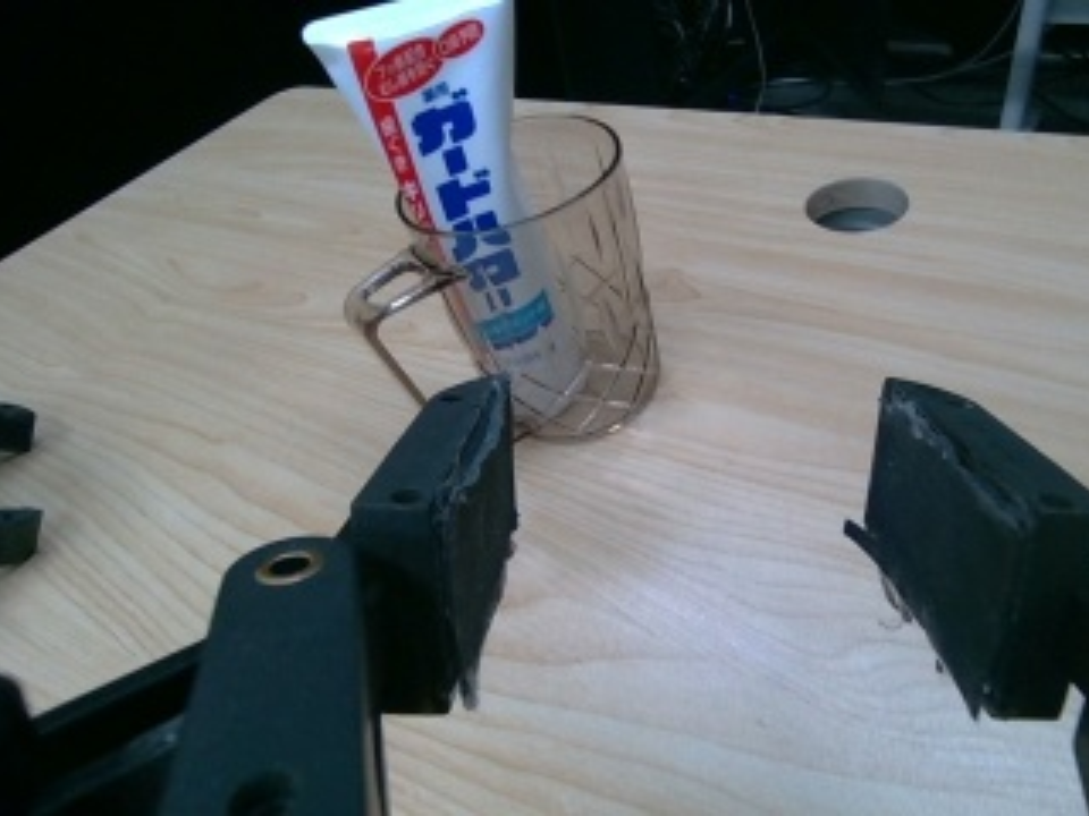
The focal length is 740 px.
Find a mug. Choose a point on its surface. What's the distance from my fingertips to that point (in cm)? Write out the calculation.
Where the fingertips would meet: at (690, 450), depth ≈ 11.2 cm
Mug: at (546, 294), depth ≈ 23.8 cm
Ahead = object depth - fingertip depth = 23.8 - 11.2 = 12.6 cm
Right of the fingertips ≈ -3.6 cm
Down from the fingertips ≈ -4.3 cm
Distance = √(ahead² + right² + down²) = √(12.6² + (-3.6)² + (-4.3)²) = 13.8 cm
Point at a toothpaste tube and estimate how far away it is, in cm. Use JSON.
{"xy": [413, 56], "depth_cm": 20.8}
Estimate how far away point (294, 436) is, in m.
0.327
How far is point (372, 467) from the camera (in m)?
0.304
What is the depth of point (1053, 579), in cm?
7.1
